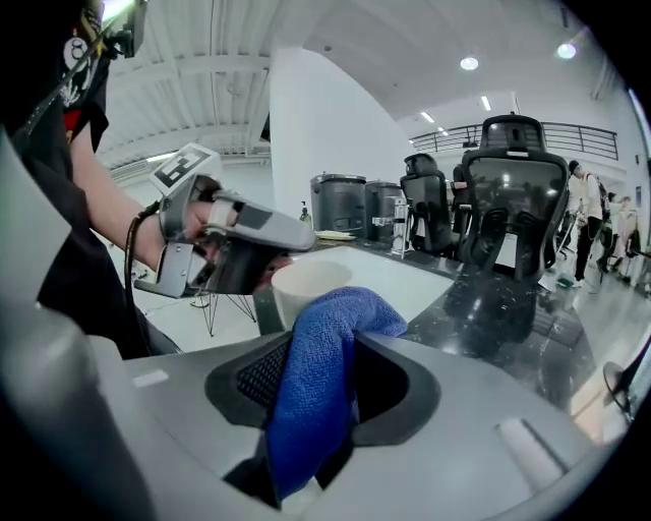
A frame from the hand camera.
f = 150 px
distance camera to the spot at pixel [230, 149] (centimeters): 278.8
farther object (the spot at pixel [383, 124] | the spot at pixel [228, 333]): spot at pixel [383, 124]
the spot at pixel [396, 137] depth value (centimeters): 234.9
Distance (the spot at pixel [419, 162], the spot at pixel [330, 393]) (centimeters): 134.6
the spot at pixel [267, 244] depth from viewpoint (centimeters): 13.4
